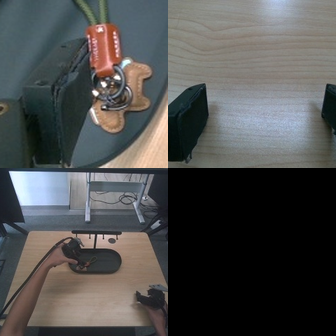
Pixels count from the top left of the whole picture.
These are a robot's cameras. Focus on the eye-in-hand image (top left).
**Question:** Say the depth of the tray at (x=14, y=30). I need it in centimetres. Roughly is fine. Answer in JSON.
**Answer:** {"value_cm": 23}

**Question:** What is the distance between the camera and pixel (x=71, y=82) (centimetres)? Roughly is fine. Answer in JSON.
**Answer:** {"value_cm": 9}

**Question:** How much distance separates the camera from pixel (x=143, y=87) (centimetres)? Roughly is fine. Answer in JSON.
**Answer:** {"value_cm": 21}

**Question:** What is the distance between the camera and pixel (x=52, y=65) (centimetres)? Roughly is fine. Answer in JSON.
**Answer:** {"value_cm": 9}

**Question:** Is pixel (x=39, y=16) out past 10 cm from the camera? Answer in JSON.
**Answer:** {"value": true}

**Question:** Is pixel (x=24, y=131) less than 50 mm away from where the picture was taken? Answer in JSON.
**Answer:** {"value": false}

